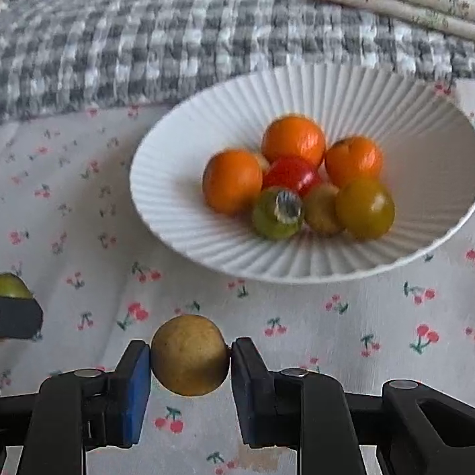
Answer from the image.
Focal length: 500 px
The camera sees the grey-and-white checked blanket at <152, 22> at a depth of 447 millimeters.
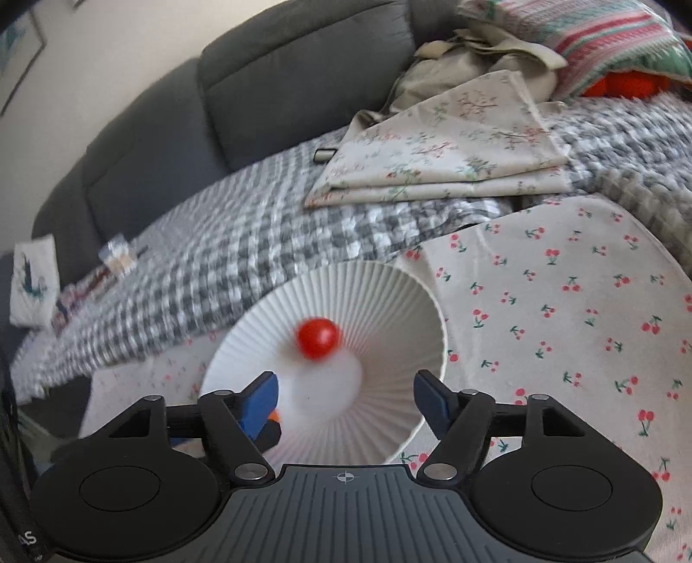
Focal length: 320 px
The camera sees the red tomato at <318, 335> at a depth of 273 millimeters.
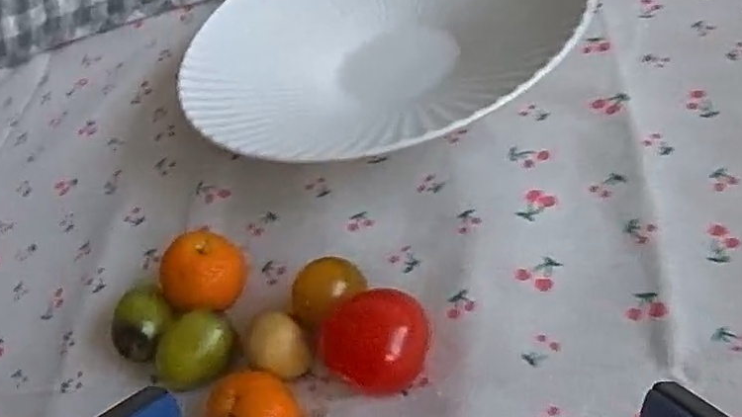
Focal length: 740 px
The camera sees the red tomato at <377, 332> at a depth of 249 millimeters.
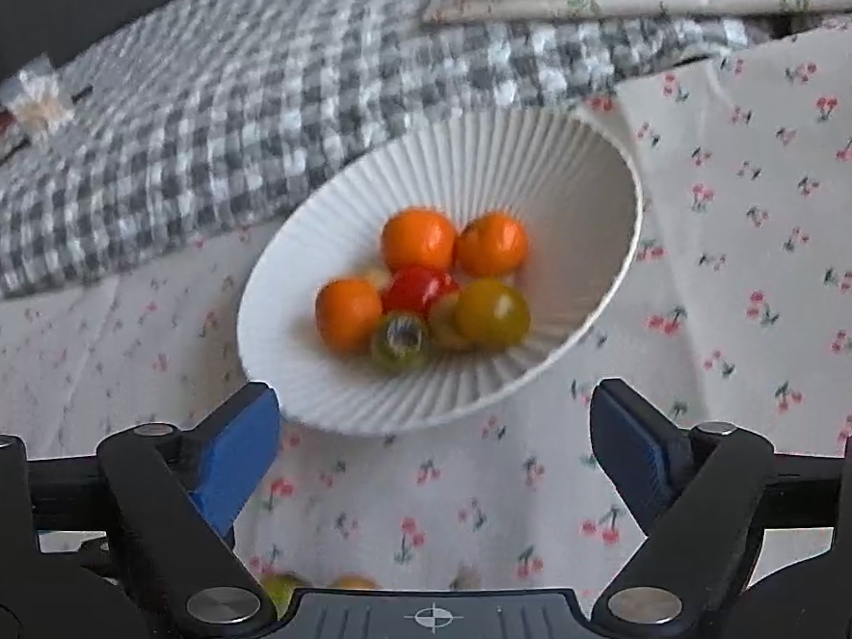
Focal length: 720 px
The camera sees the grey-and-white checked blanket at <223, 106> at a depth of 539 millimeters.
